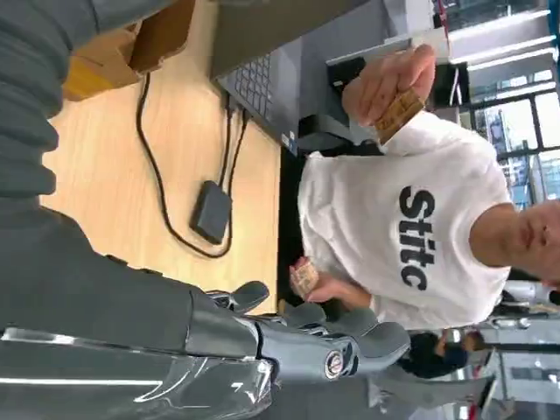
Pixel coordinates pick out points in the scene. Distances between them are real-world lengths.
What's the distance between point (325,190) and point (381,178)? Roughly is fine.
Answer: My estimate is 5 inches.
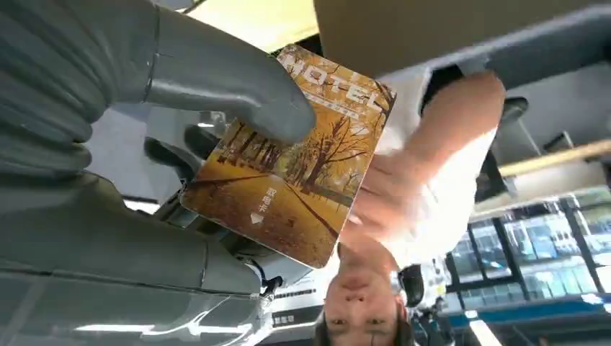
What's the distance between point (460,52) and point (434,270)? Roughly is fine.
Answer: My estimate is 71 inches.
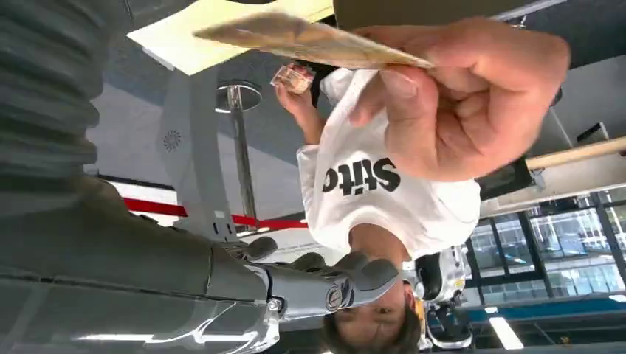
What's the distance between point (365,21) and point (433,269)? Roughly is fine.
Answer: My estimate is 71 inches.
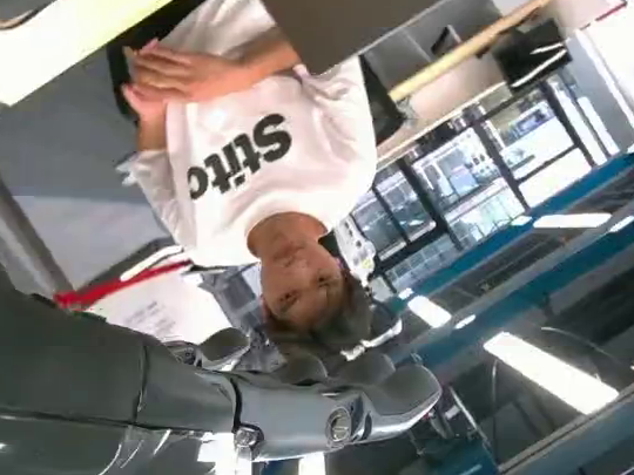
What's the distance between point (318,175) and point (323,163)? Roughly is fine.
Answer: My estimate is 1 inch.
